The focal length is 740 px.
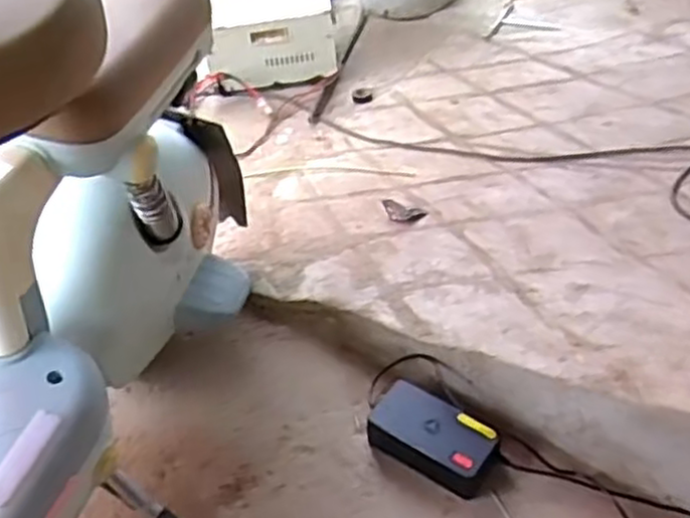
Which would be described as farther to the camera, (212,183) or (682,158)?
(682,158)

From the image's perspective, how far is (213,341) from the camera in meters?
1.19

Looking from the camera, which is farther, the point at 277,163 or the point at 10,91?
the point at 277,163

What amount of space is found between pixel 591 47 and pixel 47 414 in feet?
4.42

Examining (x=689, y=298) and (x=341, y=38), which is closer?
(x=689, y=298)

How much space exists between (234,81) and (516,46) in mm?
652

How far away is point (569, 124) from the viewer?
4.770 ft

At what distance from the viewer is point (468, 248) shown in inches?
46.37

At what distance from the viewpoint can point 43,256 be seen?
83.6 centimetres

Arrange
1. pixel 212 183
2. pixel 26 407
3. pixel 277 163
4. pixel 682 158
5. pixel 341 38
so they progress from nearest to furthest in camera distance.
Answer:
pixel 26 407 < pixel 212 183 < pixel 682 158 < pixel 277 163 < pixel 341 38

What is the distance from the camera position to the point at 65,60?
1.856 ft

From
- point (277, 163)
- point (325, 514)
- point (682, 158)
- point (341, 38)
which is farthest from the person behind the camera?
point (341, 38)

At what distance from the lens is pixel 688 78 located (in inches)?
53.45

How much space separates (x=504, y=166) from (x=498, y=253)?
10.06 inches

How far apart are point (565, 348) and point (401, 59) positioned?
101.7 centimetres

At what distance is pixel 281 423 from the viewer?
106.5 centimetres

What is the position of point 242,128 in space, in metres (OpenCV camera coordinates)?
(-0.225, -0.287, 1.627)

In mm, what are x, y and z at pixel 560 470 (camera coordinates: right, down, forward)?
(279, 274, 961)

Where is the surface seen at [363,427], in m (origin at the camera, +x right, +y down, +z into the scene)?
(0.026, 0.239, 1.037)

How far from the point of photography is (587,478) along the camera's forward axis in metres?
0.95

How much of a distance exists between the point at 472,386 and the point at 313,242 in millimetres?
399

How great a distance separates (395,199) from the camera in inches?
52.10

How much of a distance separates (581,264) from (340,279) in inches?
14.23
